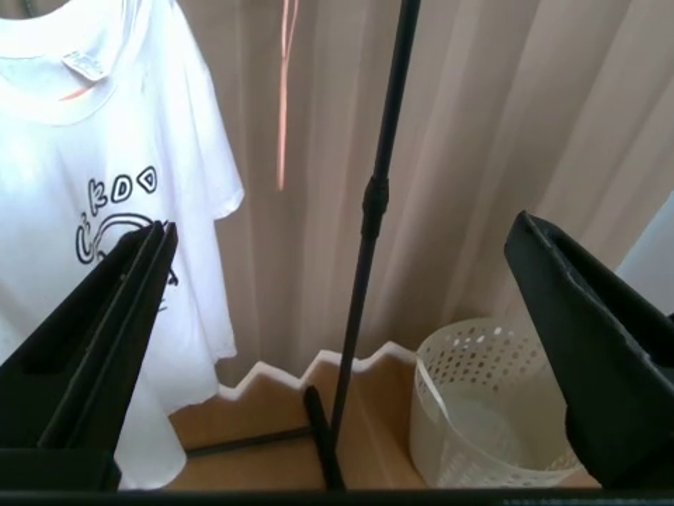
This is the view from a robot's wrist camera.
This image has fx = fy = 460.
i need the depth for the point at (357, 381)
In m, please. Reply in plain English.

Maybe 1.37 m.

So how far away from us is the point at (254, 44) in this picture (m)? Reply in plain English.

About 0.73 m.

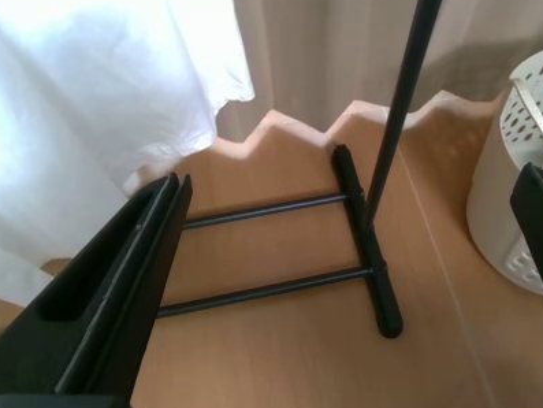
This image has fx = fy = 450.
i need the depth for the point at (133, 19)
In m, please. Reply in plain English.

Maybe 0.43 m.

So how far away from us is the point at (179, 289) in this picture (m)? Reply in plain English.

About 0.85 m.

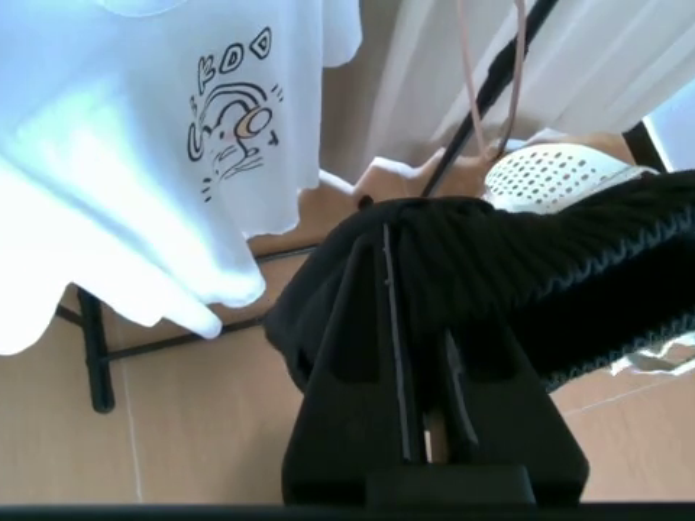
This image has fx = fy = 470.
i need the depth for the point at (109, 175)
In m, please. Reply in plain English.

Maybe 0.37 m.

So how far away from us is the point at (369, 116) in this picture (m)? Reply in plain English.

About 1.07 m.

